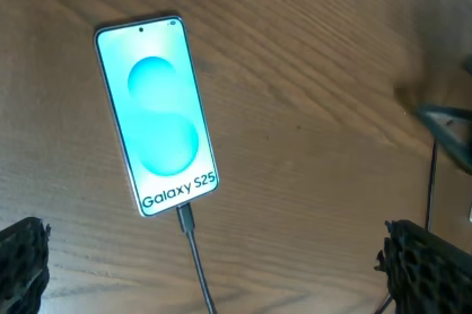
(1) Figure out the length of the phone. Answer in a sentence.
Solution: I'd put the phone at 5.7 inches.
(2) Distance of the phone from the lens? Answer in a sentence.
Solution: The phone sits about 10.8 inches away.
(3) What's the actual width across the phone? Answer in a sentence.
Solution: I'd estimate 2.8 inches.
